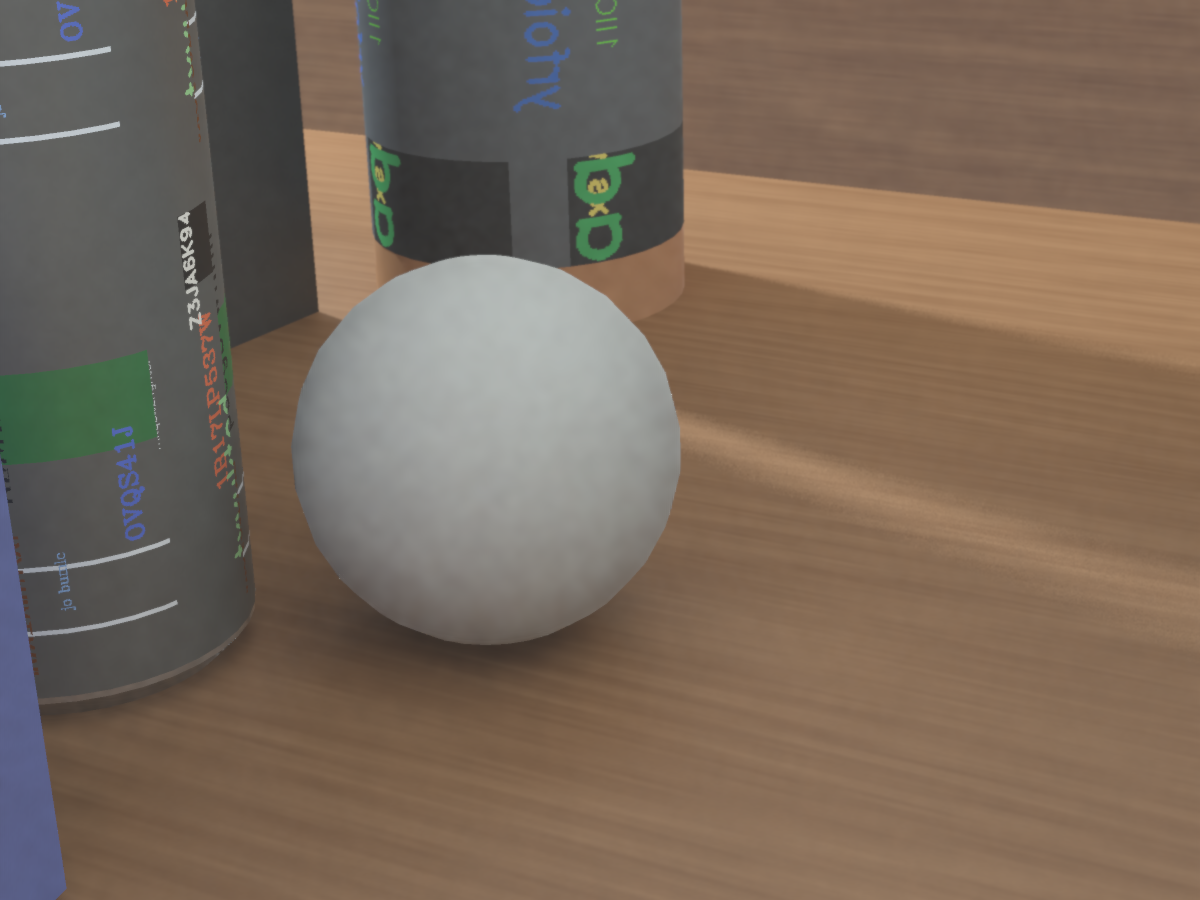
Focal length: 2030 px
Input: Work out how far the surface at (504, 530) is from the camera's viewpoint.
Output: approx. 0.272 m
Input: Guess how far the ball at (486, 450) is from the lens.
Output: approx. 0.270 m
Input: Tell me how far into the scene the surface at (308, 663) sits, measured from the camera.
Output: approx. 0.299 m
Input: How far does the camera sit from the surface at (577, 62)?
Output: approx. 0.409 m
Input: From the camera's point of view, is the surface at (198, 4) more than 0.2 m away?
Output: yes
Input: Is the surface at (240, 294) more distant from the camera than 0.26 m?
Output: yes
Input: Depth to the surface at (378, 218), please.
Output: approx. 0.441 m
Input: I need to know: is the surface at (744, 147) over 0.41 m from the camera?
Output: yes
